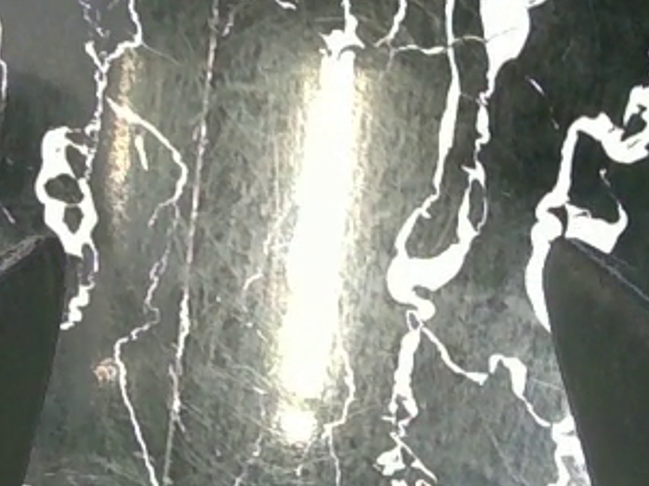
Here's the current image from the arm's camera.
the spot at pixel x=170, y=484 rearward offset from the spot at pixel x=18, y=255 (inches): 7
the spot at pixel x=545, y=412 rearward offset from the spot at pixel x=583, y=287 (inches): 4
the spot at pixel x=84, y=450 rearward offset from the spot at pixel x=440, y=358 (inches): 2
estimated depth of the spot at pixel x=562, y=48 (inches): 9
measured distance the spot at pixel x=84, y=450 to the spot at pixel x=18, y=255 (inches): 8
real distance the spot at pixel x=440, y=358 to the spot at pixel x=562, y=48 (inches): 4
